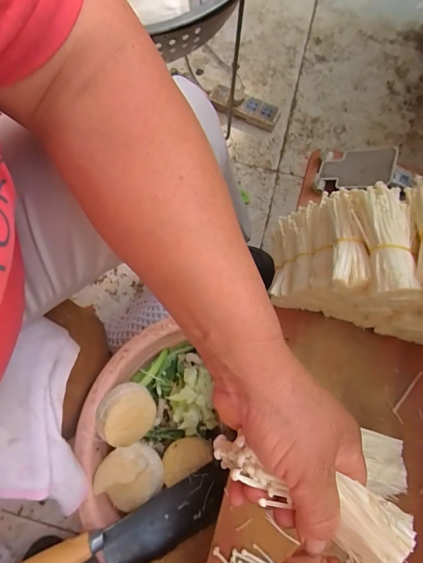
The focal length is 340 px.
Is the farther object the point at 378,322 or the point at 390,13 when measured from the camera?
the point at 390,13

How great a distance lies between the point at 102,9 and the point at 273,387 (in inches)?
8.52

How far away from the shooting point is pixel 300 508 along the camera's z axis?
0.614 ft

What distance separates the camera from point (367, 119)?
2.560ft

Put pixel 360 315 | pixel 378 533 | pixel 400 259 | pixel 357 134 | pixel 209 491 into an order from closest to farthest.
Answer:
1. pixel 378 533
2. pixel 400 259
3. pixel 360 315
4. pixel 209 491
5. pixel 357 134

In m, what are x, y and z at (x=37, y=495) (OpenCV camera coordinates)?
(-0.196, 0.241, 0.380)

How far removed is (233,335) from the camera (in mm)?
199

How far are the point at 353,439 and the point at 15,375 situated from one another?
1.179ft

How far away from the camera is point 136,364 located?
522mm

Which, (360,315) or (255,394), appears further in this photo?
(360,315)

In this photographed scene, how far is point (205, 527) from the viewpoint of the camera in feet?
1.447

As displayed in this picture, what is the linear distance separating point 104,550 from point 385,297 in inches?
17.71

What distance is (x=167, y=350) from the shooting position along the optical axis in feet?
1.835

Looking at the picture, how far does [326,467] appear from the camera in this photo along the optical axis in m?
0.183

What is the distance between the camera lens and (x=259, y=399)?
0.637 ft

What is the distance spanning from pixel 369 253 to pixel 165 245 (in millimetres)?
191

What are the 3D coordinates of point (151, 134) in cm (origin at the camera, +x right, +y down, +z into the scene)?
(-3.2, -7.9, 18.1)

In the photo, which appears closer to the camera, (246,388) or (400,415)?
(246,388)

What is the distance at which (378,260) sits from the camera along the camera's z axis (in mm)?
279

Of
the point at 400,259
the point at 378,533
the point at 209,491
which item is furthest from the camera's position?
the point at 209,491

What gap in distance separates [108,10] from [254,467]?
10.42 inches

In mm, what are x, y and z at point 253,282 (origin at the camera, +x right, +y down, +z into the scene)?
(25, 1, 203)

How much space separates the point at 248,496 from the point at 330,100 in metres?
0.843
